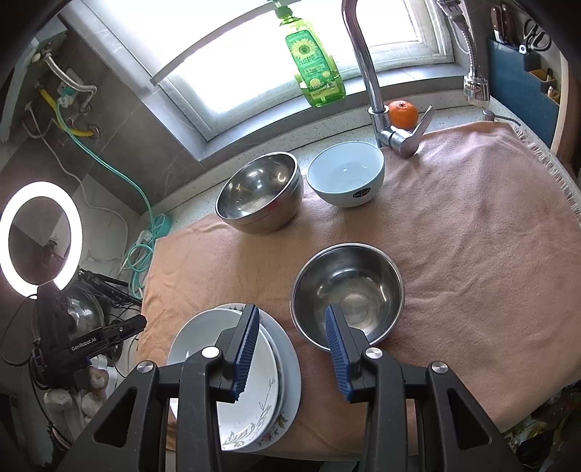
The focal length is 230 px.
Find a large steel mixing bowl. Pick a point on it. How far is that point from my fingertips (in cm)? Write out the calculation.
Where the fingertips would meet: pixel (293, 314), depth ≈ 12.9 cm
Large steel mixing bowl: pixel (260, 192), depth ≈ 37.0 cm
Ahead = object depth - fingertip depth = 37.0 - 12.9 = 24.1 cm
Right of the fingertips ≈ -5.5 cm
Down from the fingertips ≈ -13.8 cm
Distance = √(ahead² + right² + down²) = √(24.1² + (-5.5)² + (-13.8)²) = 28.3 cm
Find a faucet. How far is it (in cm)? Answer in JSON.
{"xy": [367, 73], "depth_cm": 23.8}
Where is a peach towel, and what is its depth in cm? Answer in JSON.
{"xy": [454, 225], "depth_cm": 23.0}
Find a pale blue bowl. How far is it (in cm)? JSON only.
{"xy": [347, 174], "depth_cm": 30.8}
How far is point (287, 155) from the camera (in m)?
0.33
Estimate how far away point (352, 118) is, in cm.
43.4
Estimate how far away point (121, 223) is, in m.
0.60
